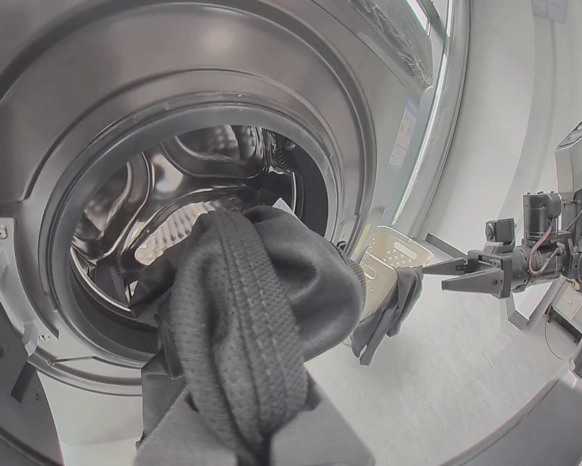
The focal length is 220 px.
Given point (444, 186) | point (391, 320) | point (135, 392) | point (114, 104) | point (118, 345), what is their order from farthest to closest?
point (444, 186)
point (391, 320)
point (135, 392)
point (118, 345)
point (114, 104)

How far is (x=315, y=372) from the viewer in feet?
2.090

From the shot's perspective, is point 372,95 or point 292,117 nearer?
point 292,117

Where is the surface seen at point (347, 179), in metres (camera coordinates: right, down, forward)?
(0.073, -0.066, 0.277)

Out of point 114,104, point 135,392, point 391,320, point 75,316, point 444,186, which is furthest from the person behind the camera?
point 444,186

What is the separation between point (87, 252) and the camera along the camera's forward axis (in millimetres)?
340

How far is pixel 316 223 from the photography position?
30.7 cm

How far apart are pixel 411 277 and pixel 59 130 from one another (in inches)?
29.60

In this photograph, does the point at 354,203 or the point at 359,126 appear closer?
the point at 359,126

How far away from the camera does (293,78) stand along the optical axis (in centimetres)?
15.6

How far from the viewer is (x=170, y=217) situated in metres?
0.429

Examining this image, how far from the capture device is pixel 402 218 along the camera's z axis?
1984 millimetres

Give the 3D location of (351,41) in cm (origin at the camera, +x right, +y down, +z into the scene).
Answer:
(6.4, -17.2, 16.0)

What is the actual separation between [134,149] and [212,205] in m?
0.403

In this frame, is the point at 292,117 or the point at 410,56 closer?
the point at 292,117

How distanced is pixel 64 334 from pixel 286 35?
313 mm

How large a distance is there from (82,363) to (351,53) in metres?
0.415

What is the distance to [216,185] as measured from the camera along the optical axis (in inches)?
18.39

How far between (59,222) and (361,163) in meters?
0.308

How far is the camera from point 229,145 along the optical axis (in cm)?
45.6

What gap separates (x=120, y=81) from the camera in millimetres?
82

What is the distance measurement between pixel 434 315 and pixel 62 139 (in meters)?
1.447

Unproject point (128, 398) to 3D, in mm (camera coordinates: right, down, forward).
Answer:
(-203, 234, 208)
